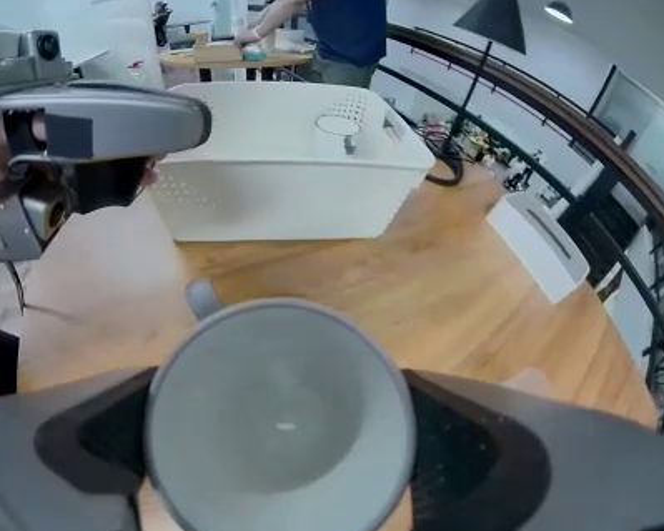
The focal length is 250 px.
The point at (x=386, y=213) lies at roughly 13.2 inches from the camera.
Relative to the camera, the point at (x=258, y=377) sits at a depth of 3.6 inches.
Seen from the camera, the point at (x=62, y=182) lies at a depth of 3.6 inches.
Comparing how far the point at (x=277, y=90) and the point at (x=182, y=117) are from the camera, the nearer is the point at (x=182, y=117).
